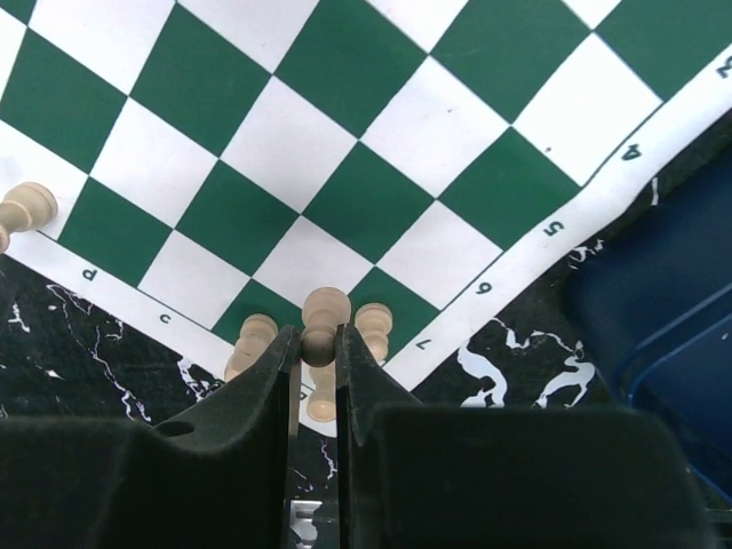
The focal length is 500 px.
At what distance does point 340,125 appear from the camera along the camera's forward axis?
0.576ft

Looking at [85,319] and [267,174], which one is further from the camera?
[85,319]

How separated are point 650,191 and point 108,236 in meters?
0.213

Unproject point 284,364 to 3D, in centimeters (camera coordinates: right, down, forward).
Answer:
(-1.8, 2.0, 10.9)

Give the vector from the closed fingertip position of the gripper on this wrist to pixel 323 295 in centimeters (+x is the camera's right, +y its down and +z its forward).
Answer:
(0.1, -1.2, 1.1)

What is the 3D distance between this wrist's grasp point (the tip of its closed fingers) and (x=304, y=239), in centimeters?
6.2

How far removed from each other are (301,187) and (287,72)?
1.61 inches

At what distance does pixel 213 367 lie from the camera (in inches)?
9.26

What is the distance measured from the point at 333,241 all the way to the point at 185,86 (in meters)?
0.078

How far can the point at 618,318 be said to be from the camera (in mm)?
177

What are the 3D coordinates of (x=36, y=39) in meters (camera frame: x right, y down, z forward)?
(-0.111, -0.079, 0.161)

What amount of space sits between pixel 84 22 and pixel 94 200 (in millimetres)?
65

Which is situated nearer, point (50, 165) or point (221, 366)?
point (50, 165)

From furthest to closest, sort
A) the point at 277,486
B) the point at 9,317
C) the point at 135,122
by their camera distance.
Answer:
the point at 9,317, the point at 135,122, the point at 277,486

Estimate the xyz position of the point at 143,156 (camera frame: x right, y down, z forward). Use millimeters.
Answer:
(-83, -44, 182)

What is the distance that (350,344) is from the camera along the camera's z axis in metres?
0.124

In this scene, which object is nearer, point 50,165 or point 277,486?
point 277,486

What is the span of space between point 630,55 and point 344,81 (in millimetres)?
93

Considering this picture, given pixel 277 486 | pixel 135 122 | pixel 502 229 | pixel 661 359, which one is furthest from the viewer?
pixel 502 229

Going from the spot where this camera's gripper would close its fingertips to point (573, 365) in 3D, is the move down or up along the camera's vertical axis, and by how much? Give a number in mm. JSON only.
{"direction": "down", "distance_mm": 23}

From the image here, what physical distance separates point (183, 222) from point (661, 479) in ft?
0.627

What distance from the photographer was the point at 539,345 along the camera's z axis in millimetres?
227

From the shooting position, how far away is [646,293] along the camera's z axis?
173 mm

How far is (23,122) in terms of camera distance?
175 mm

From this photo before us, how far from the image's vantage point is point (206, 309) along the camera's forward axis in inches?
8.55

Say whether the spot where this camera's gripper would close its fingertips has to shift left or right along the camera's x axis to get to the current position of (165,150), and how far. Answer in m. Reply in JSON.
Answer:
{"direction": "left", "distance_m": 0.060}

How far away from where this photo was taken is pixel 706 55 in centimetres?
16.4
